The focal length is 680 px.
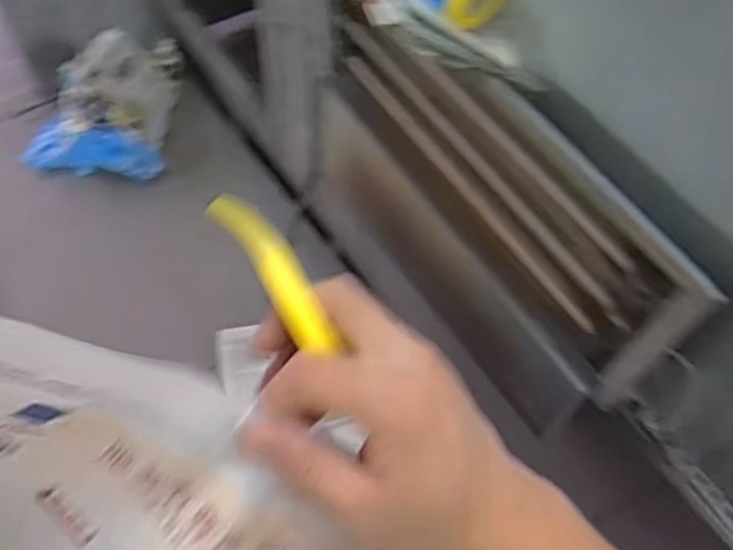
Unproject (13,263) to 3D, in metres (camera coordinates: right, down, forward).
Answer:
(-1.037, -0.033, 1.960)

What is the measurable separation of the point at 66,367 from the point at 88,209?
1899mm

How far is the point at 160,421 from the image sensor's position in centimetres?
28.7

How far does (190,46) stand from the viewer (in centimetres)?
199.6

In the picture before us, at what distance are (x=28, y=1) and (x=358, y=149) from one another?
121.5cm

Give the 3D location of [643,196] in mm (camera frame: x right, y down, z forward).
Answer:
(284, -81, 708)

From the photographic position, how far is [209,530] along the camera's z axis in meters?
0.30

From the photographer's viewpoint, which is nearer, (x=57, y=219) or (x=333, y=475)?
(x=333, y=475)

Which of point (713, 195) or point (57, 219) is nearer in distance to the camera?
point (713, 195)

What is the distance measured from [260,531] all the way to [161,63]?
203.8cm

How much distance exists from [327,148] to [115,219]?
103.4 cm

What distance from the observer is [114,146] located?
182.8 centimetres

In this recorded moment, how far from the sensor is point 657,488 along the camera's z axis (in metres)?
0.98

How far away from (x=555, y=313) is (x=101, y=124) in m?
1.48

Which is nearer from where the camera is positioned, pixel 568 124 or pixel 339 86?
pixel 568 124

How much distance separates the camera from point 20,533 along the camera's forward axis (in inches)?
12.16

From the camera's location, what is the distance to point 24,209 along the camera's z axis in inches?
75.93

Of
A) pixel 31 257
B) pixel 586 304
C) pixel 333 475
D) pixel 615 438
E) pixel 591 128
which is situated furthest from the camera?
pixel 31 257

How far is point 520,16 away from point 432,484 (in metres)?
0.63

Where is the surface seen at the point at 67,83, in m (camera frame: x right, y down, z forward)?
(-0.821, -0.525, 1.811)

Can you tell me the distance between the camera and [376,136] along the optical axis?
3.542 feet

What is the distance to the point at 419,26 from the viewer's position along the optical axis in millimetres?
646

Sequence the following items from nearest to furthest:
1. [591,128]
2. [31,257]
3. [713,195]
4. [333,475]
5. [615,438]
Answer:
1. [333,475]
2. [713,195]
3. [591,128]
4. [615,438]
5. [31,257]
